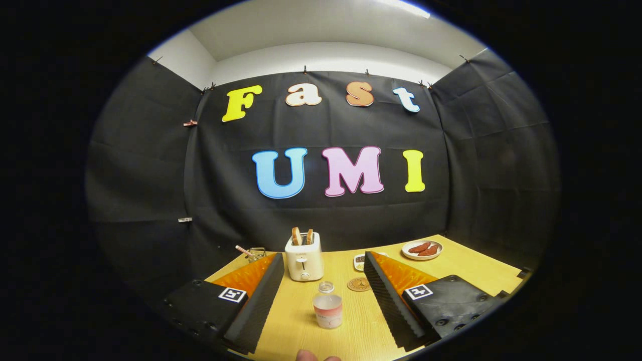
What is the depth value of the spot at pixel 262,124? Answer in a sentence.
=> The depth of the spot at pixel 262,124 is 891 millimetres.
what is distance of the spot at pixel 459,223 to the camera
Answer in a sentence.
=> The spot at pixel 459,223 sits 910 millimetres from the camera.
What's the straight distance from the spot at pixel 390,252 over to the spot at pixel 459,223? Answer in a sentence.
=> A straight line from the spot at pixel 390,252 to the spot at pixel 459,223 would be 726 millimetres long.
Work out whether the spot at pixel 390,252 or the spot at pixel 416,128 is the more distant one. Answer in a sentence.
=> Of the spot at pixel 390,252 and the spot at pixel 416,128, the camera is farther from the spot at pixel 416,128.
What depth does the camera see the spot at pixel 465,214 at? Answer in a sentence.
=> Looking through the camera, the spot at pixel 465,214 is about 874 millimetres away.
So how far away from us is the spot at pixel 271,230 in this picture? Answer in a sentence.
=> In camera coordinates, the spot at pixel 271,230 has a depth of 845 millimetres.
